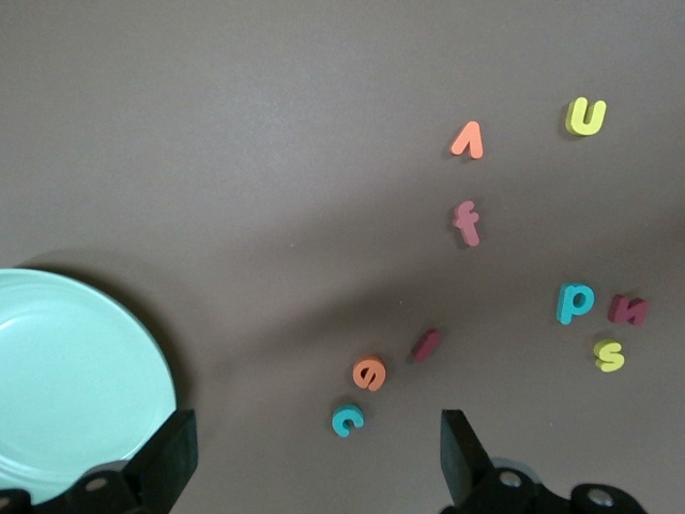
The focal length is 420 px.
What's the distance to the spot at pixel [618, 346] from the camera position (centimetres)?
The spot at pixel [618, 346] sits about 32.5 centimetres away.
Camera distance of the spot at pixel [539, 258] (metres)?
It's roughly 0.314 metres from the lens.
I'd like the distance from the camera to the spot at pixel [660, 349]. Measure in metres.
I'd estimate 0.334 metres.
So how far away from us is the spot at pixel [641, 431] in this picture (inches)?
About 13.7 inches.
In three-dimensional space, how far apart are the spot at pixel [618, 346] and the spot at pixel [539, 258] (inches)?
Approximately 3.8 inches.
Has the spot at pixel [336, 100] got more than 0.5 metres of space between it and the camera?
No
